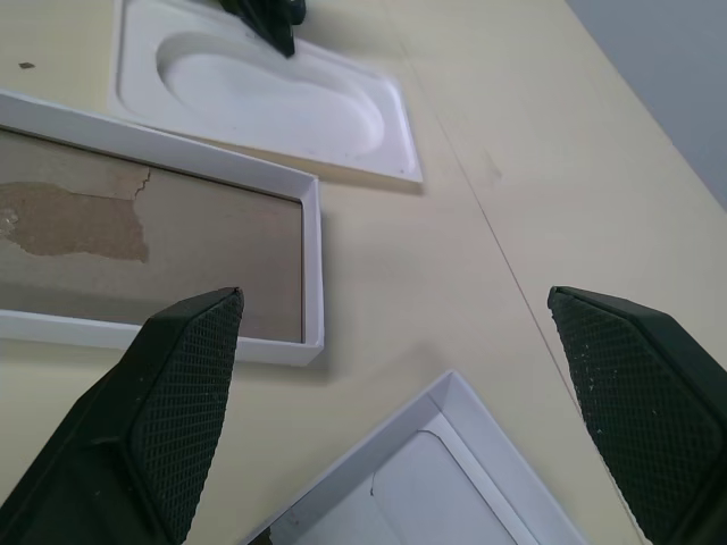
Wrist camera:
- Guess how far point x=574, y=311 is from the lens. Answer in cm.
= 9.3
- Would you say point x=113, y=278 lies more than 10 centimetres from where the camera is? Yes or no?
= yes
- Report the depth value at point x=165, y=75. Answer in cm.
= 26.3
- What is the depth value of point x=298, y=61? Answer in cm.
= 31.5
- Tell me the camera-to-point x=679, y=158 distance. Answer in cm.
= 54.5
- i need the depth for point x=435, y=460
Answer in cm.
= 20.5
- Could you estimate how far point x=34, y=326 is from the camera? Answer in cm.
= 15.4
